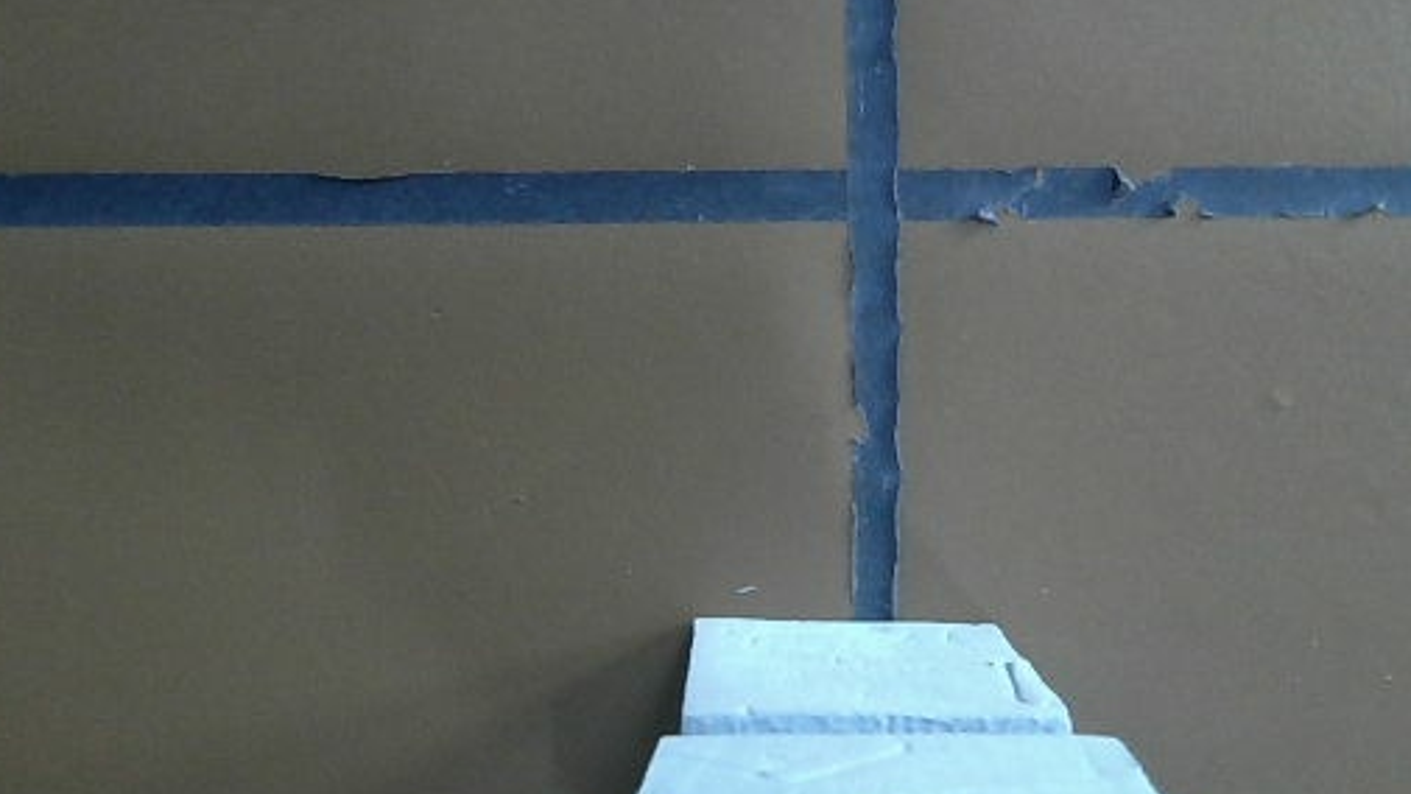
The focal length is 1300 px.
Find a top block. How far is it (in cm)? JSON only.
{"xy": [764, 675], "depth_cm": 21.6}
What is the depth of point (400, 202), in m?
0.243
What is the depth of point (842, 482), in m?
0.253
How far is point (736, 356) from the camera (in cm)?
25.0
